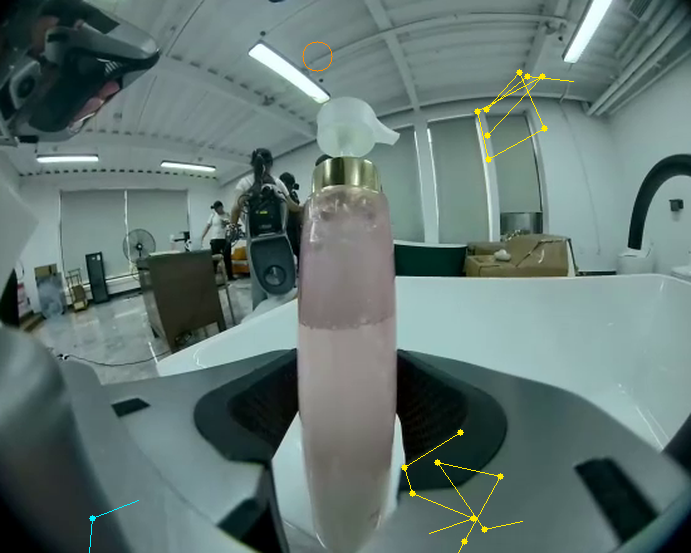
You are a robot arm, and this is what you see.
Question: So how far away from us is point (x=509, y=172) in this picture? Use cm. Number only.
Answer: 192

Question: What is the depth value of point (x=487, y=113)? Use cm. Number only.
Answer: 179

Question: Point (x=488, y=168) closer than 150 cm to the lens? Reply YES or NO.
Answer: NO

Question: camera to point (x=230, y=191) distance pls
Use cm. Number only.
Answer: 448

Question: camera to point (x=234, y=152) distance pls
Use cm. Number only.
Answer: 335

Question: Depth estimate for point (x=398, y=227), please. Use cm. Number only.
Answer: 292

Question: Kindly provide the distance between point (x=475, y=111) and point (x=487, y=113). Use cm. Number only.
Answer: 18

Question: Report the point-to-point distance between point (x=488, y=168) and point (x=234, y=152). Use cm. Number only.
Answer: 485

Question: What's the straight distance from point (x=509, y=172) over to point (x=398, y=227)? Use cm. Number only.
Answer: 189

